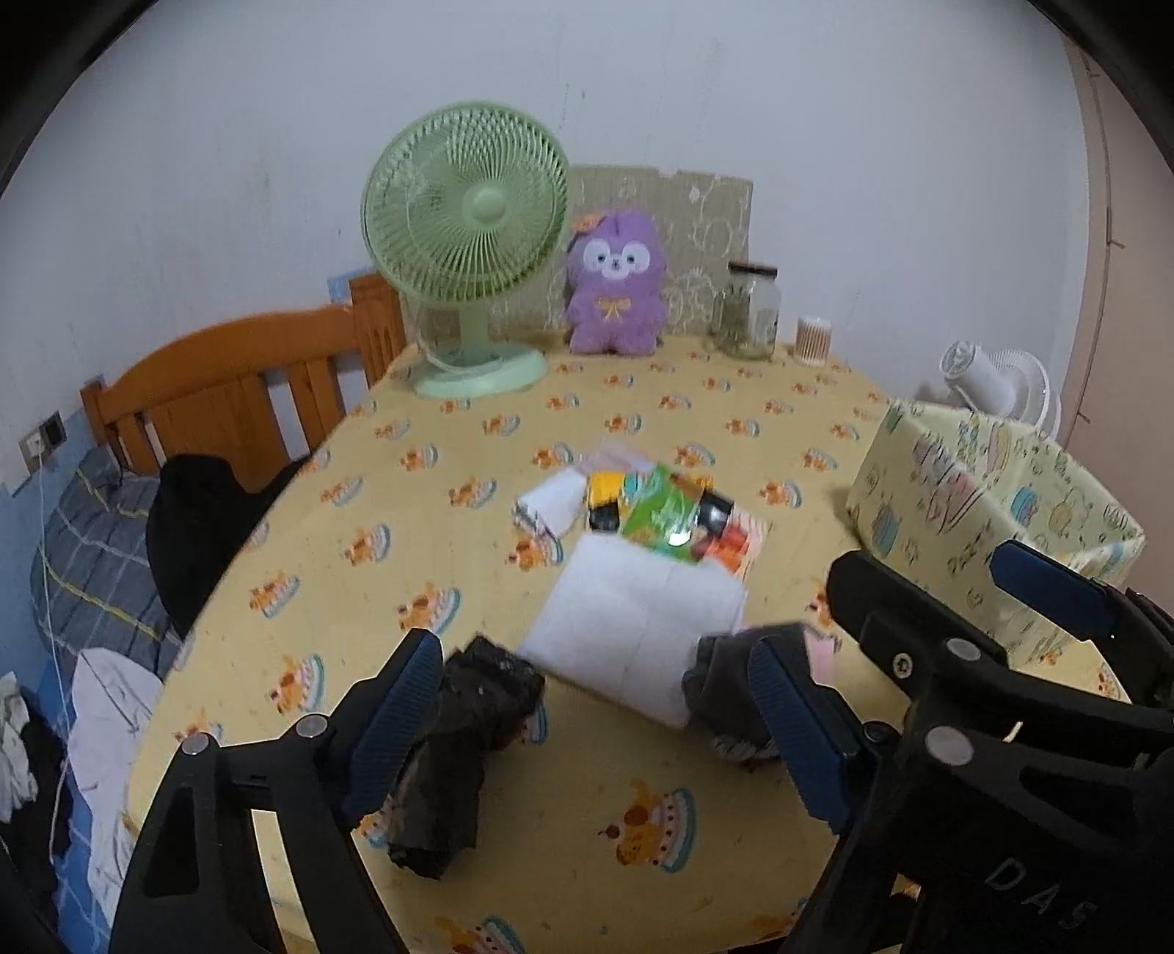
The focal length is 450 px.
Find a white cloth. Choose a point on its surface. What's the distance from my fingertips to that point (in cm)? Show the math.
Where the fingertips would meet: pixel (591, 630), depth ~ 13.1 cm
White cloth: pixel (621, 624), depth ~ 19.6 cm
Ahead = object depth - fingertip depth = 19.6 - 13.1 = 6.5 cm
Right of the fingertips ~ 1.3 cm
Down from the fingertips ~ 1.4 cm
Total distance = sqrt(ahead**2 + right**2 + down**2) = sqrt(6.5**2 + 1.3**2 + 1.4**2) = 6.8 cm
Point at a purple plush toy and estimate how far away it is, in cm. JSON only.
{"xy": [617, 312], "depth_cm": 56.3}
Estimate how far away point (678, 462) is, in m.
0.367
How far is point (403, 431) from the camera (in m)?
0.423
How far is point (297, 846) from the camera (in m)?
0.042
